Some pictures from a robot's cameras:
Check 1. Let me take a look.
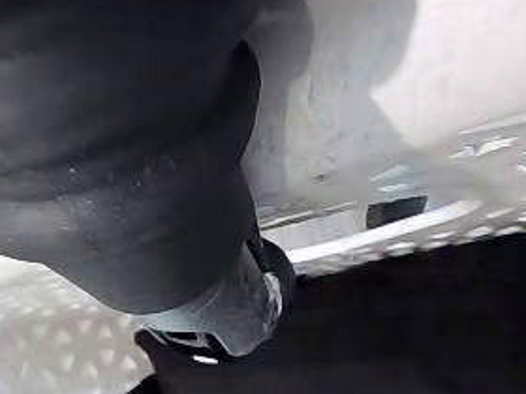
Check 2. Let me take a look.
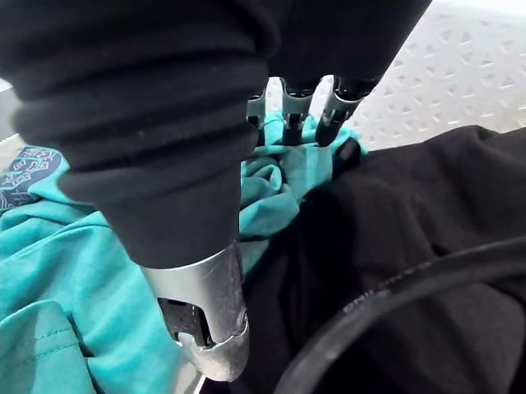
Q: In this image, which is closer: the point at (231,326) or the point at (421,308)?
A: the point at (231,326)
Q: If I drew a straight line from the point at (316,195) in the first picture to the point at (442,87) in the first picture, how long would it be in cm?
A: 2.9 cm
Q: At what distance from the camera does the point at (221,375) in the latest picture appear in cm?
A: 8.7 cm
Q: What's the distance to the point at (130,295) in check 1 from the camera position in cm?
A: 7.3 cm
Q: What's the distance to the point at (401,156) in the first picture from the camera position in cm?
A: 7.8 cm
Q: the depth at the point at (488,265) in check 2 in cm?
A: 12.7 cm
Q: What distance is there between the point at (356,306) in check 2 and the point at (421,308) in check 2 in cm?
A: 3.1 cm
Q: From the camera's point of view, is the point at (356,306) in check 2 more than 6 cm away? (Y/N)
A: Y
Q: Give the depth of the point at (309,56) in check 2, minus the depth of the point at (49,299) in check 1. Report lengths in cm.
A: -9.1 cm
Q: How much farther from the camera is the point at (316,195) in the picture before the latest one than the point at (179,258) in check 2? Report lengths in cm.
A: 2.2 cm
